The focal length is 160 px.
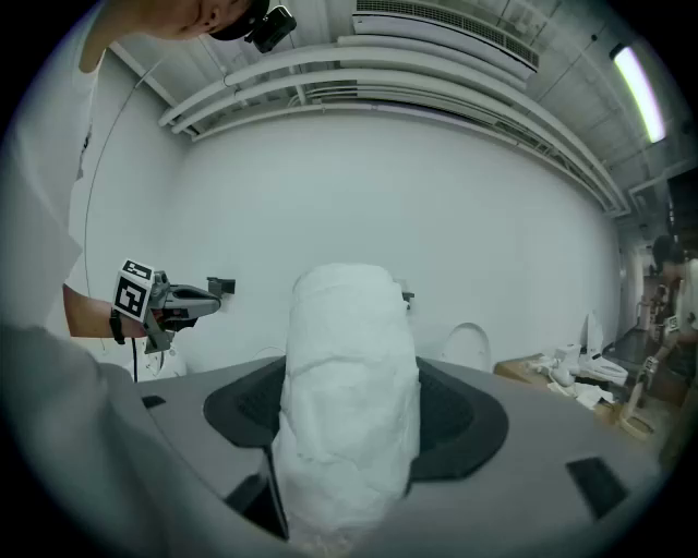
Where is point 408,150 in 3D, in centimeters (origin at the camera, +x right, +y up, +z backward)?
(41.3, 91.4, -98.4)

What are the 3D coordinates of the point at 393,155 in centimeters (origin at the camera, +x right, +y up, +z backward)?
(29.5, 86.1, -98.7)

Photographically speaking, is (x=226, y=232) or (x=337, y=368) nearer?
(x=337, y=368)

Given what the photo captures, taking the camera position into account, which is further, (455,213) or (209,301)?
(455,213)

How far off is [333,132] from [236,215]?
3.187 feet

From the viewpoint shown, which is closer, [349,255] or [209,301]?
[209,301]

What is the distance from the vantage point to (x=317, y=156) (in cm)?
101.8

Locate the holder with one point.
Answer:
[406,296]

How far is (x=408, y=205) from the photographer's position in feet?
3.142

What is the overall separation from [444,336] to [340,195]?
1.096 meters

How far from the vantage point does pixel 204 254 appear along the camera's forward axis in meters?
1.026

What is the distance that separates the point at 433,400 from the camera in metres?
0.062

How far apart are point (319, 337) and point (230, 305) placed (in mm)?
1252

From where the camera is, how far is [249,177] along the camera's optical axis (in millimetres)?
1044

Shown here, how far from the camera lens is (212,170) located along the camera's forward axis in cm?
108.4

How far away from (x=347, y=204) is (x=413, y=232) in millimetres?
446

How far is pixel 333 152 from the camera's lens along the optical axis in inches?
39.90

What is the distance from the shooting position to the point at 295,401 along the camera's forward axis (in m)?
0.061
